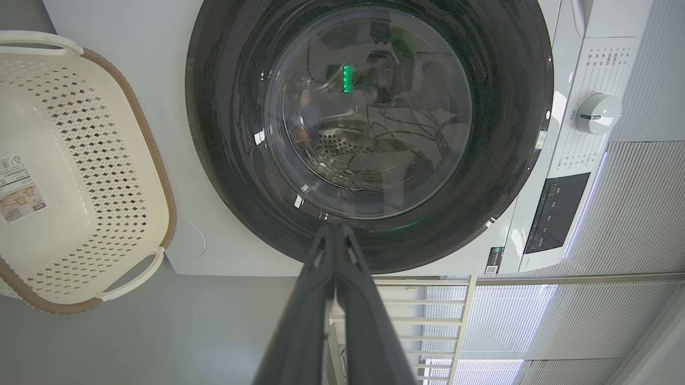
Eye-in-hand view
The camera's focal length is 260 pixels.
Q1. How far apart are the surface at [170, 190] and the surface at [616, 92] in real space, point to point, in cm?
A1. 63.6 centimetres.

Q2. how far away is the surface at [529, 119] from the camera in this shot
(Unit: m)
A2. 0.290 metres.

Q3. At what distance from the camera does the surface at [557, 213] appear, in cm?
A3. 40.6 centimetres.

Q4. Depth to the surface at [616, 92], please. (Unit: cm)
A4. 31.1 centimetres.

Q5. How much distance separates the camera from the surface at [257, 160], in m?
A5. 0.370 metres.

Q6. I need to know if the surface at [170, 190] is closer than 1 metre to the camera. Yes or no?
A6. Yes.

